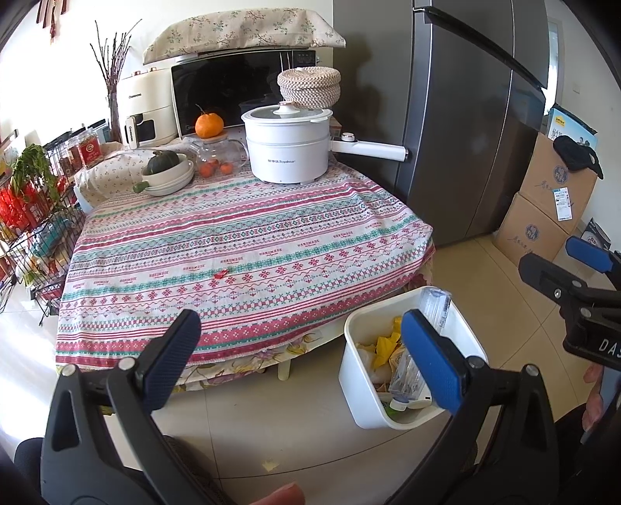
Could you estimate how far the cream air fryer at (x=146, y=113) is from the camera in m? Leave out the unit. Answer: 0.595
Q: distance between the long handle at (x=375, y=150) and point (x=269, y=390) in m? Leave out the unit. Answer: 0.656
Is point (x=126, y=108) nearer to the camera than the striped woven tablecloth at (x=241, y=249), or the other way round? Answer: striped woven tablecloth at (x=241, y=249)
